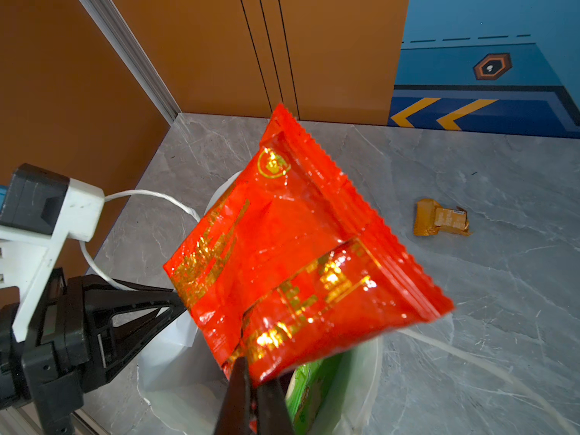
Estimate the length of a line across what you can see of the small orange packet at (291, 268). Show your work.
True span ≈ 7.5 cm
Opposite edges: (206, 340), (368, 205)
Span in pixels = √((368 − 206)² + (340 − 205)²) = 211 px
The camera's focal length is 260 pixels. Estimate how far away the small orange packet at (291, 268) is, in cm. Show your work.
Distance from the camera = focal length × true span ÷ span in pixels = 260 × 7.5 ÷ 211 = 9.2 cm
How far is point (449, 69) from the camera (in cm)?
43.6
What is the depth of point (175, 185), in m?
0.67
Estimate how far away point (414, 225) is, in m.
0.45
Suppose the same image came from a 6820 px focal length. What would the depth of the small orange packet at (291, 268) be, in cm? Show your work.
Distance from the camera = focal length × true span ÷ span in pixels = 6820 × 7.5 ÷ 211 = 242.4 cm
